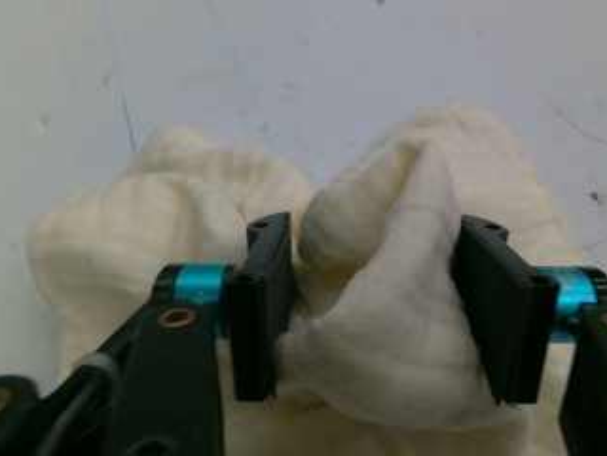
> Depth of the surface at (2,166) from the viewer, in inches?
approximately 6.6 in
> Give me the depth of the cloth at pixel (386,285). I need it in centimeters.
approximately 8.1 cm
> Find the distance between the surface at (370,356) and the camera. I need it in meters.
approximately 0.078 m
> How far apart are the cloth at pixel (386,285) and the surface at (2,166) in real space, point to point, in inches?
approximately 6.4 in
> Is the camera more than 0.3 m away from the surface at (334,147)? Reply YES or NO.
NO
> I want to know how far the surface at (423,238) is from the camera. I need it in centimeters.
approximately 8.9 cm
